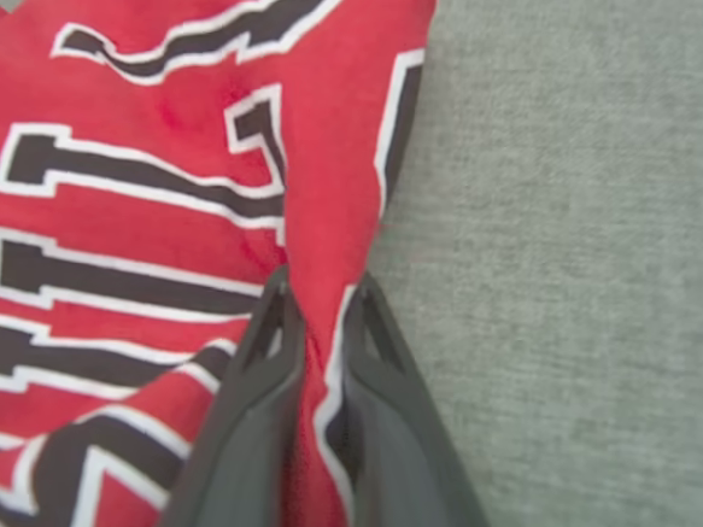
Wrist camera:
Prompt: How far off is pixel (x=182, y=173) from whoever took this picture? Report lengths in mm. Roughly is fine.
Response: 105 millimeters

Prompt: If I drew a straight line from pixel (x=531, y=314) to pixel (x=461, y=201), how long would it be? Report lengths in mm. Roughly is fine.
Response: 25 millimeters

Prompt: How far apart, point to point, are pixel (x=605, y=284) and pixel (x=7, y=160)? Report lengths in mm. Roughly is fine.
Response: 109 millimeters

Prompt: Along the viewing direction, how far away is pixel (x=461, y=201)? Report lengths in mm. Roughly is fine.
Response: 115 millimeters

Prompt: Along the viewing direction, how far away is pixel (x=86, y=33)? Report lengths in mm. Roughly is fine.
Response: 120 millimeters

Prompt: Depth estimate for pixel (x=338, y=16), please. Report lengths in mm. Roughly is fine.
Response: 103 millimeters

